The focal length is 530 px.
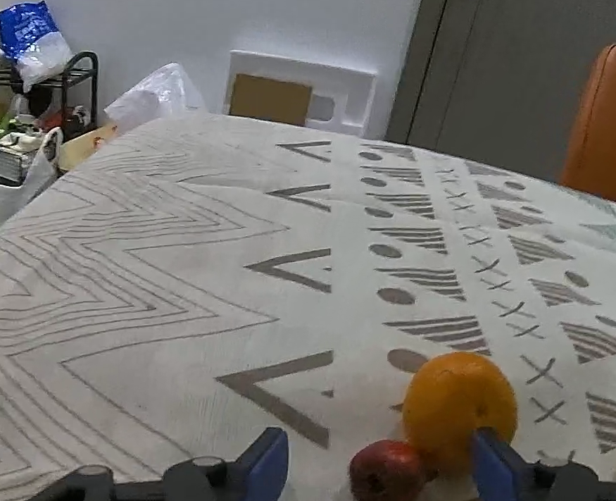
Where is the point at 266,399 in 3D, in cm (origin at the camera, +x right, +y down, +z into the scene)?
(-1.6, 5.3, 18.5)

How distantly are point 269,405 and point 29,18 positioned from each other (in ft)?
5.76

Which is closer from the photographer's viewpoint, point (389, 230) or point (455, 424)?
point (455, 424)

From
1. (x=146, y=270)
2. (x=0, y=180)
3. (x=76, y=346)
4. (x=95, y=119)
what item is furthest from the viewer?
(x=95, y=119)

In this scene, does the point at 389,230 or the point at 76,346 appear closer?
the point at 76,346

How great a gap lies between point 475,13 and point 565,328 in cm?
145.2

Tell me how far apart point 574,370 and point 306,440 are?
134mm

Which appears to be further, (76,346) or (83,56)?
(83,56)

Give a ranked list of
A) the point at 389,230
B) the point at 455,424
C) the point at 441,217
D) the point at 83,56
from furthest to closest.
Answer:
1. the point at 83,56
2. the point at 441,217
3. the point at 389,230
4. the point at 455,424

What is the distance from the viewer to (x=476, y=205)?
36.2cm

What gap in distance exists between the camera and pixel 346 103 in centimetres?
160.2

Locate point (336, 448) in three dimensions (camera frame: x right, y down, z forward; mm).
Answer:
(9, 69, 173)

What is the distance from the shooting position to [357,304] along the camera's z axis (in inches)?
9.52

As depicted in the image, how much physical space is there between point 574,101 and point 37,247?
1672 mm

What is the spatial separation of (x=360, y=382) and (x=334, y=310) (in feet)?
0.15

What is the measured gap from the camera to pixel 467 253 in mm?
305

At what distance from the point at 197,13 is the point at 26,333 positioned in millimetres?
1563

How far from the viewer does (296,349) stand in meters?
0.21

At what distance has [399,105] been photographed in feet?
5.24

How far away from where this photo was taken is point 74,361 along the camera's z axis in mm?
187

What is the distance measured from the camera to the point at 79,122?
63.92 inches

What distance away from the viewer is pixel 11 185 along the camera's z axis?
1.39 meters

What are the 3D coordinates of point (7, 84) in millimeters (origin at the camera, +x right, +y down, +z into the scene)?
(-1069, -603, 1560)
